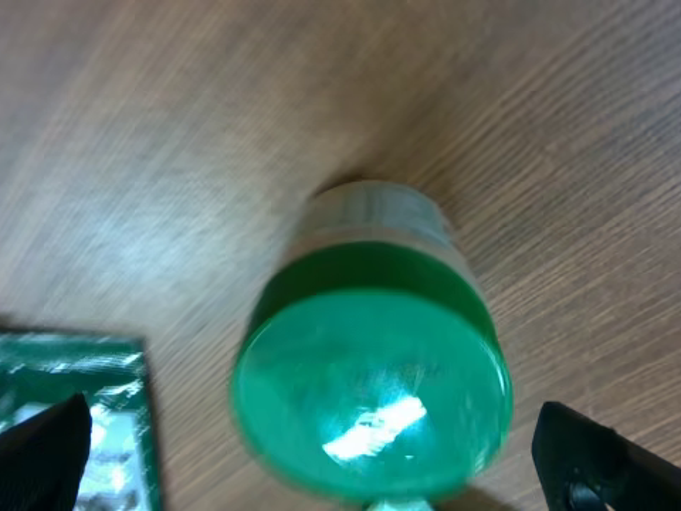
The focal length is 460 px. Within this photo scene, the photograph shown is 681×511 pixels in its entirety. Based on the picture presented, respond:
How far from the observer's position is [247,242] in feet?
0.61

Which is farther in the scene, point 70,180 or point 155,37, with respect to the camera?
point 70,180

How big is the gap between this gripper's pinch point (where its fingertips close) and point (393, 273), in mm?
35

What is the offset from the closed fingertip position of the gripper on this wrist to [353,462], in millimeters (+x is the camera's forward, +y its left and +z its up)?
(8, -9, -11)

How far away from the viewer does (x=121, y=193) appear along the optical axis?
18.1cm

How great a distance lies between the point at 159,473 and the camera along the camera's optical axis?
24.5 cm

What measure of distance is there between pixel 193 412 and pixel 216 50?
169 mm

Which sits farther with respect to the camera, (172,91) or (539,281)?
(539,281)

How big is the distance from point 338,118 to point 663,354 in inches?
6.35

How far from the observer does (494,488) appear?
0.23m

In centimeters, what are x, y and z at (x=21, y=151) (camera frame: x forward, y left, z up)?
(17.7, 12.9, 4.2)

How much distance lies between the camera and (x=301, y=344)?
9.5 cm

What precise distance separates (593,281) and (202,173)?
157 millimetres

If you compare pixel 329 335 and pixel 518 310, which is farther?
pixel 518 310

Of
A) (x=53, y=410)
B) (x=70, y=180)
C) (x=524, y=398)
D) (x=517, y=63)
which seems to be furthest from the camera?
(x=524, y=398)

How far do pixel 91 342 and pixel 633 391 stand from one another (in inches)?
9.58

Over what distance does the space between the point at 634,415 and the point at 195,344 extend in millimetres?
197

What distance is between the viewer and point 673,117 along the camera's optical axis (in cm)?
15.6

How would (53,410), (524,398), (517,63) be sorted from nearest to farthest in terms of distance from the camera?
1. (53,410)
2. (517,63)
3. (524,398)

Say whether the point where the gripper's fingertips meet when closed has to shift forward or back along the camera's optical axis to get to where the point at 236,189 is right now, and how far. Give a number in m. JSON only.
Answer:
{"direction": "forward", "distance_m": 0.082}

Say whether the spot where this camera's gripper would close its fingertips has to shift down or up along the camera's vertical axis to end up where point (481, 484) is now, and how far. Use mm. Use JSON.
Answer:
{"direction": "down", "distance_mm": 79}

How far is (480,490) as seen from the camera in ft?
0.77

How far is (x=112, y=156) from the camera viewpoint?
17.5 centimetres

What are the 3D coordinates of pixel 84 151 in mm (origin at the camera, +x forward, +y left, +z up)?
(175, 101, 41)

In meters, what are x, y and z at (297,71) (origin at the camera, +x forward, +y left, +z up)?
(0.158, 0.015, 0.064)

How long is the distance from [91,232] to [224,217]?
0.198 feet

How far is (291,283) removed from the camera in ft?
0.33
